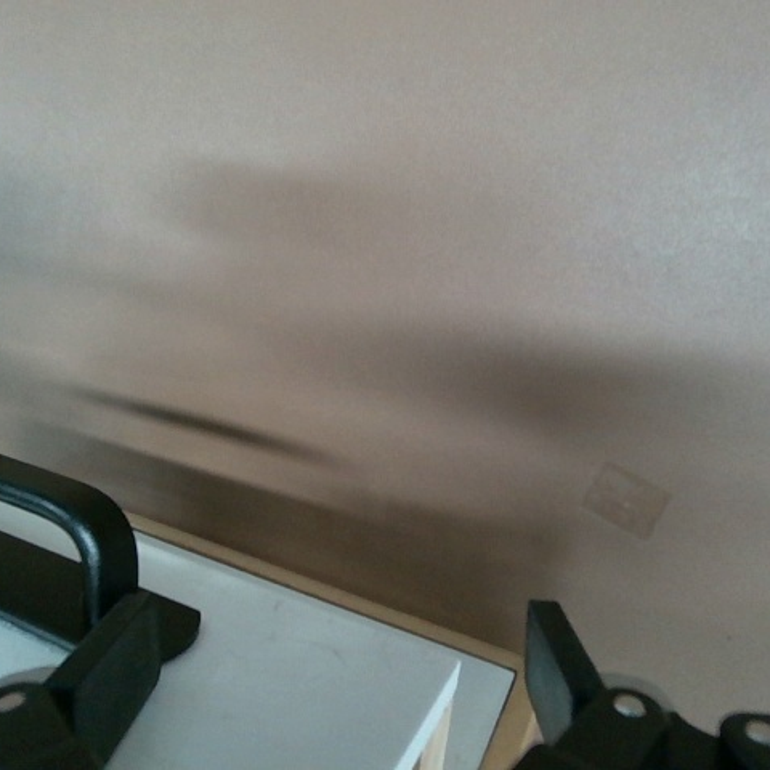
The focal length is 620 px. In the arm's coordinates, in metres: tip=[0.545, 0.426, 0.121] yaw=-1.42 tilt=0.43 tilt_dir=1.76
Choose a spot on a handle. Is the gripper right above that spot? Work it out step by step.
Handle: pixel (74, 506)
Where the gripper would land: (480, 486)
Gap right in the image ≈ -0.056 m
Gap up in the image ≈ 0.034 m, ignoring height (the point only appears below the landing spot because of the viewpoint)
Image right, in the arm's axes = (cos(yaw), sin(yaw)) = (cos(-1.42), sin(-1.42)) = (0.150, -0.989)
Image up, in the arm's axes = (-sin(yaw), cos(yaw)) = (0.989, 0.150)
Move = gap right × image right + gap up × image up = -0.056 × (0.150, -0.989) + 0.034 × (0.989, 0.150) = (0.025, 0.060) m
New position = tip + move = (0.545, 0.426) + (0.025, 0.060) = (0.570, 0.486) m
Length of the move = √(0.025² + 0.060²) = 0.065 m
Lined up (within 0.02 m)? 0.065 ≥ 0.02, so no
